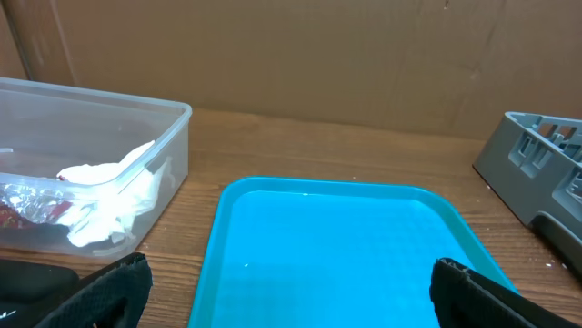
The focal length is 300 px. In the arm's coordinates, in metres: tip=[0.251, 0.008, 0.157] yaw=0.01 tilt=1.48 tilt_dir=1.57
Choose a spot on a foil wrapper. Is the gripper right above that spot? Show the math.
Foil wrapper: at (39, 204)
Where the gripper would land: below the picture
Error right in the picture ≈ -0.210 m
Error up in the picture ≈ 0.134 m
Picture right, in the arm's axes = (cos(yaw), sin(yaw)) = (cos(0.01), sin(0.01)) = (1.000, 0.010)
Picture up, in the arm's axes = (-sin(yaw), cos(yaw)) = (-0.010, 1.000)
Move = error right × picture right + error up × picture up = -0.210 × (1.000, 0.010) + 0.134 × (-0.010, 1.000) = (-0.211, 0.132) m
Goal = tip + move = (0.251, 0.008) + (-0.211, 0.132) = (0.040, 0.140) m
Distance to move = √((-0.211)² + 0.132²) = 0.249 m
Lined up (within 0.02 m)? 0.249 ≥ 0.02, so no
